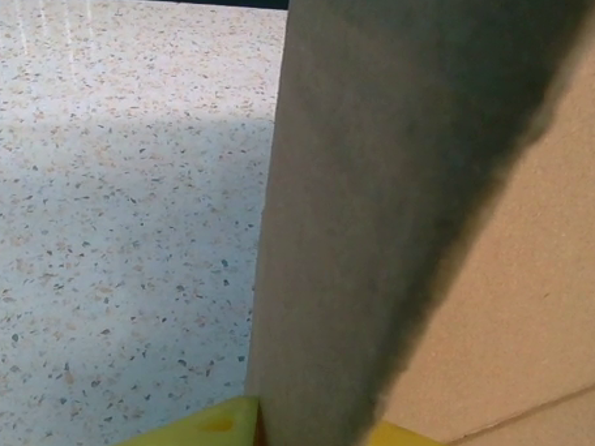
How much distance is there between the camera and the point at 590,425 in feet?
0.57

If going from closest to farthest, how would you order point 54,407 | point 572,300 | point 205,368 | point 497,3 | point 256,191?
point 497,3, point 572,300, point 54,407, point 205,368, point 256,191

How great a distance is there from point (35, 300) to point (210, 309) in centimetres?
7.7

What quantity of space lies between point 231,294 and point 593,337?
0.15 metres

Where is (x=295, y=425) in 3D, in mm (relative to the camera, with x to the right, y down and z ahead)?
(0, 26, 64)

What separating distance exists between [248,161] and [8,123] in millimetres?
140

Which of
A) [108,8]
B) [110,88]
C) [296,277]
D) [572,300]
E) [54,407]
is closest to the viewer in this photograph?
[296,277]

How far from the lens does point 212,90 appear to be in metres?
0.35

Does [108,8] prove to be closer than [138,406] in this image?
No

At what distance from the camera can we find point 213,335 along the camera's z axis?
22.6 centimetres

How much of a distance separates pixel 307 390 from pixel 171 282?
18.8 centimetres

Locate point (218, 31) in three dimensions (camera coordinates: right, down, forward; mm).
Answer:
(-62, -150, 400)

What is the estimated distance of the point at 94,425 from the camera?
0.19 metres

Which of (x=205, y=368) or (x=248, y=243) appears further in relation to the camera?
(x=248, y=243)

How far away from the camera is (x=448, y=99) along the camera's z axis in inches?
1.63

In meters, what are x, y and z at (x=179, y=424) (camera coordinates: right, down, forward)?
(-0.018, 0.031, 0.077)

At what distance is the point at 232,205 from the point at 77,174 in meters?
0.09

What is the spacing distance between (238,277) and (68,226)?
0.09 metres

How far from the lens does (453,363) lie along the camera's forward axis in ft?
0.45

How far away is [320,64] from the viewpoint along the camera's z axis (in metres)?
0.07

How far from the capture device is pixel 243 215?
27.8 centimetres

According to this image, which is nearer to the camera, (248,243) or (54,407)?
(54,407)

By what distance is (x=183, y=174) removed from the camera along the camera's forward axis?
0.947ft
